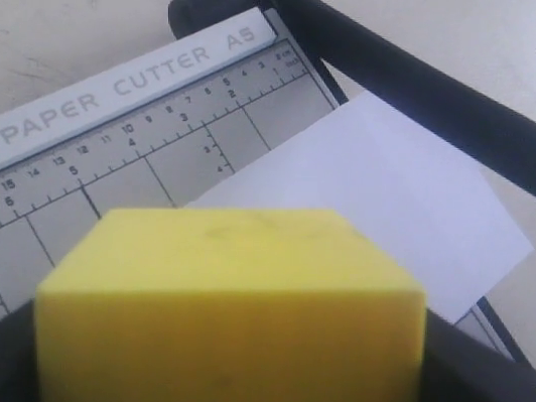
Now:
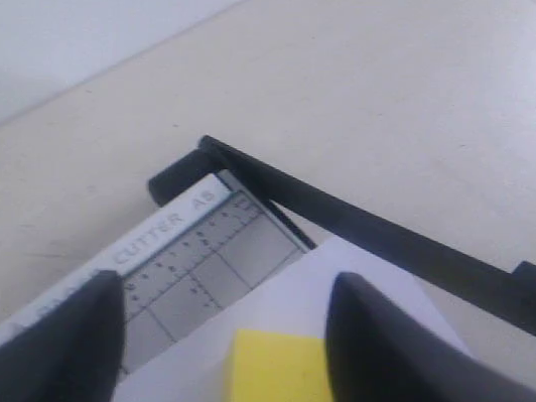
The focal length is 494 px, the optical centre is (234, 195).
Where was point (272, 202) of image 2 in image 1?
[321, 60]
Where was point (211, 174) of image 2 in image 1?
[256, 8]
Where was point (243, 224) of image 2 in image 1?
[281, 82]
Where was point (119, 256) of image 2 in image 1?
[121, 85]
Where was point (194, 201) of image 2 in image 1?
[229, 37]
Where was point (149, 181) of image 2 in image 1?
[174, 3]
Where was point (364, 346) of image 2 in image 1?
on the gripper
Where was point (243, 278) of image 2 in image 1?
[267, 144]
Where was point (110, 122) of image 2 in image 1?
out of view
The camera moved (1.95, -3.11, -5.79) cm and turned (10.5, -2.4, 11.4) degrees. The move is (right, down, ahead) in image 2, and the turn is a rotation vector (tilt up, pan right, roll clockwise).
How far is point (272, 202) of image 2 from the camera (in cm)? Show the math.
Match in image 1: (321, 60)
Lens distortion: small
Corrected for the turn = (321, 60) rotated by (-10.5, 2.4, -11.4) degrees = (320, 137)
Disparity in y = 137 - 202 = -65 px
Pixels from centre = 137 - 195 = -58 px
Depth = (focal length · move down - pixels from centre · move ahead) / disparity = (494 · (-3.11) - (-58) · (-5.79)) / (-65) = (-1536.34 - 335.82) / (-65) = -1872.16 / (-65) = 28.8 cm
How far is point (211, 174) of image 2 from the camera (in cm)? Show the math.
Match in image 1: (256, 8)
Lens distortion: small
Corrected for the turn = (256, 8) rotated by (-10.5, 2.4, -11.4) degrees = (248, 103)
Disparity in y = 103 - 174 = -71 px
Pixels from centre = 103 - 195 = -92 px
Depth = (focal length · move down - pixels from centre · move ahead) / disparity = (494 · (-3.11) - (-92) · (-5.79)) / (-71) = (-1536.34 - 532.68) / (-71) = -2069.02 / (-71) = 29.1 cm
